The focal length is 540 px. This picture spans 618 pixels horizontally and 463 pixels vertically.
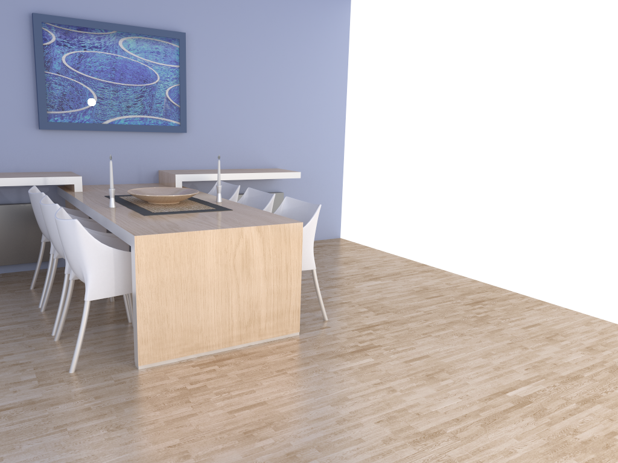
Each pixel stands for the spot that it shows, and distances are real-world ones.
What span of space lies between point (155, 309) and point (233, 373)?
53cm

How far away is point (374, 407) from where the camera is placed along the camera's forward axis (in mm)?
2510

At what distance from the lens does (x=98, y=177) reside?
4.75 meters

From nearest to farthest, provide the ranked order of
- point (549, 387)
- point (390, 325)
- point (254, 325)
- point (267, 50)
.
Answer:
point (549, 387) < point (254, 325) < point (390, 325) < point (267, 50)

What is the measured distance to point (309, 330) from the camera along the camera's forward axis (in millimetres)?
3431

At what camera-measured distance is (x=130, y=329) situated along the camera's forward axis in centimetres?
335

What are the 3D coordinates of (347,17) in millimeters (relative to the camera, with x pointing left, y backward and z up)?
(-422, -5895, 2357)

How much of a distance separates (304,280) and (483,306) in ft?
4.77

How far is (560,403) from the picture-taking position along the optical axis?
261 cm

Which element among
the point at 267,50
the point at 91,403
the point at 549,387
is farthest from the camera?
the point at 267,50

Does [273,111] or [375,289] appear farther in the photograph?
[273,111]

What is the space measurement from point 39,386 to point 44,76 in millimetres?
2773

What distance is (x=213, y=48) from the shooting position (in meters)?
5.13

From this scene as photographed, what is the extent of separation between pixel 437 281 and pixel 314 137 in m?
2.23

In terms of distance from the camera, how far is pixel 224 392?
8.52 feet

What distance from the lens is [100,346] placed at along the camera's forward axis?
3077 mm

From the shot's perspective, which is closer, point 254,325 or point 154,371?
point 154,371

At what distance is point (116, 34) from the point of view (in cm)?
456

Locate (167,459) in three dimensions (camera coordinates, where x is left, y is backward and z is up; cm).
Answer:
(55, -207, -88)

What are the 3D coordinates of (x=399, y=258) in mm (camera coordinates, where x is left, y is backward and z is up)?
(-928, -5466, -274)

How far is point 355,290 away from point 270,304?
4.18 feet

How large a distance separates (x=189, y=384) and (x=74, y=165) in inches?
109

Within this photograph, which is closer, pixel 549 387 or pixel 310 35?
pixel 549 387
